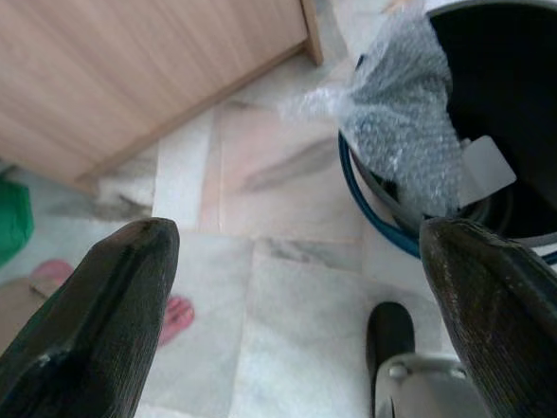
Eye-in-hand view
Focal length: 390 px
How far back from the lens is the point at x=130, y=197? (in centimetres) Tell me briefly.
About 81.9 centimetres from the camera.

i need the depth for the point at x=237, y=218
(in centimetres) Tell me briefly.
Approximately 74.8 centimetres.

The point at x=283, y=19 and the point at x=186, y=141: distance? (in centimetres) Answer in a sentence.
It's about 32.6 centimetres.

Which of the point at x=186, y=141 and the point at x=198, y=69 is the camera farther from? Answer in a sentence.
The farther one is the point at x=186, y=141.

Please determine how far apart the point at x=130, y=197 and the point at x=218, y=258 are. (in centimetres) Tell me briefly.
Close to 25.1 centimetres.

